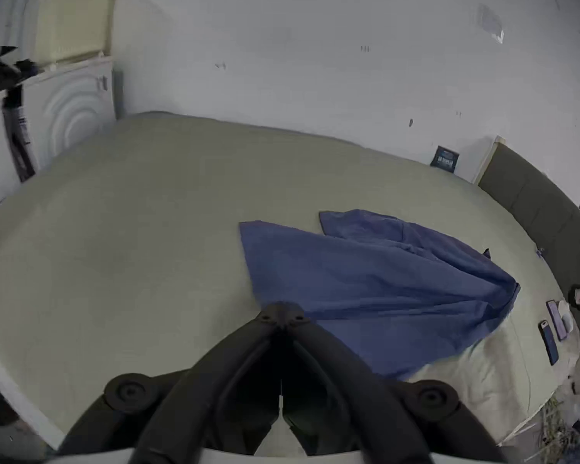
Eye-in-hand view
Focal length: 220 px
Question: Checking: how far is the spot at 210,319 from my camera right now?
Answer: Roughly 10.7 inches.

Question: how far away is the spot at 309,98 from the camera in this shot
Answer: Roughly 34.3 inches.

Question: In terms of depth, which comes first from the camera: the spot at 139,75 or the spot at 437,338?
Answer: The spot at 437,338.

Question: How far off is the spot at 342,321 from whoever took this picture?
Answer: Roughly 11.7 inches.

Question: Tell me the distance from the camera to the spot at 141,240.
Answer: Roughly 13.1 inches.

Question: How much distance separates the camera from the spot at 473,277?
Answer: Roughly 14.1 inches.

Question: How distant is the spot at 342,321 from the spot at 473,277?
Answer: Roughly 12.7 inches.

